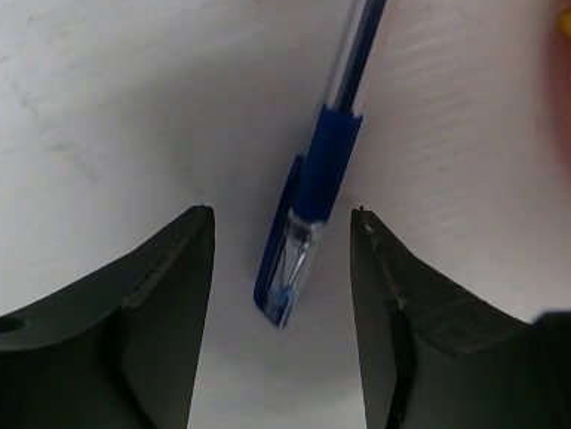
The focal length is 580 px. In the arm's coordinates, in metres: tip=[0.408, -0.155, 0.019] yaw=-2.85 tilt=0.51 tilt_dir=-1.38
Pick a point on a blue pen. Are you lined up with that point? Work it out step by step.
Blue pen: pixel (316, 174)
Where the gripper would land: (279, 216)
Offset right in the picture ≈ 0.009 m
Offset up in the picture ≈ 0.013 m
Picture right, in the arm's axes = (cos(yaw), sin(yaw)) = (cos(-2.85), sin(-2.85)) = (-0.958, -0.287)
Picture up, in the arm's axes = (-sin(yaw), cos(yaw)) = (0.287, -0.958)
Move = offset right × picture right + offset up × picture up = 0.009 × (-0.958, -0.287) + 0.013 × (0.287, -0.958) = (-0.005, -0.015) m
New position = tip + move = (0.408, -0.155) + (-0.005, -0.015) = (0.403, -0.170) m
Length of the move = √((-0.005)² + (-0.015)²) = 0.016 m
Lined up (within 0.02 m)? 0.016 < 0.02, so yes
